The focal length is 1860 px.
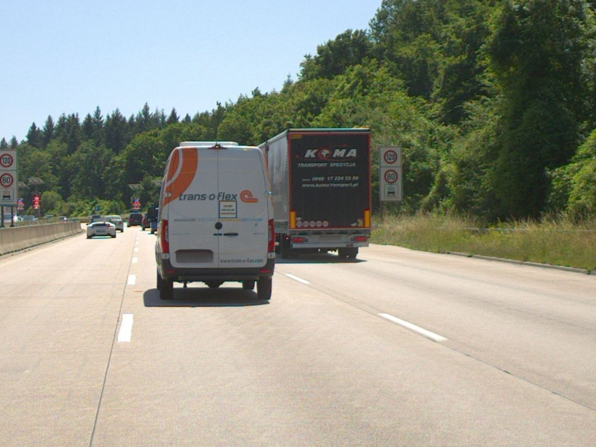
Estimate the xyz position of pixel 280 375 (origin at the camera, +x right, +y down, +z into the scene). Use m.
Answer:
(-0.16, 1.39, 17.08)

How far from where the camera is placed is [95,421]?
1331 centimetres

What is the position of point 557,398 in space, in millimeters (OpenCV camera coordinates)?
(2084, 1398, 15108)

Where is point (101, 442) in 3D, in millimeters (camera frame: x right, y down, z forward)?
(-1291, 1433, 12184)

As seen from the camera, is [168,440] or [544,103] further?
[544,103]

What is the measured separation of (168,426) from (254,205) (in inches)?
657

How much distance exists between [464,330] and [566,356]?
424cm

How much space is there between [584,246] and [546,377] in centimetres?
3513

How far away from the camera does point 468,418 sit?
1366 centimetres

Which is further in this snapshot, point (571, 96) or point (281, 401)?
point (571, 96)

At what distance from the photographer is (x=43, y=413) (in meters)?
13.8

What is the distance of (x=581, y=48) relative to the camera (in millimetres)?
72034

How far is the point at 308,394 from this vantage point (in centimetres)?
1531

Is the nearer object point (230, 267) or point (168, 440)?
point (168, 440)

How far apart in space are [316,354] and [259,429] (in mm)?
6550

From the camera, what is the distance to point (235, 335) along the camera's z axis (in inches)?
877

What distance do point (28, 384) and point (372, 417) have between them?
3.84 metres

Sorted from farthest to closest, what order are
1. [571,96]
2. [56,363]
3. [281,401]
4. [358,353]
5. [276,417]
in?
[571,96]
[358,353]
[56,363]
[281,401]
[276,417]

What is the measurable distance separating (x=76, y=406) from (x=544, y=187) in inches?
2301

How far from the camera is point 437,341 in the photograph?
2136 cm

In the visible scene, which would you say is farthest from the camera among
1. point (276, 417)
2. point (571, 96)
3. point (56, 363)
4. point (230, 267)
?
point (571, 96)

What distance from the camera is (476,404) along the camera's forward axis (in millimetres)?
14643

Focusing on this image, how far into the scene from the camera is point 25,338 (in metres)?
21.7
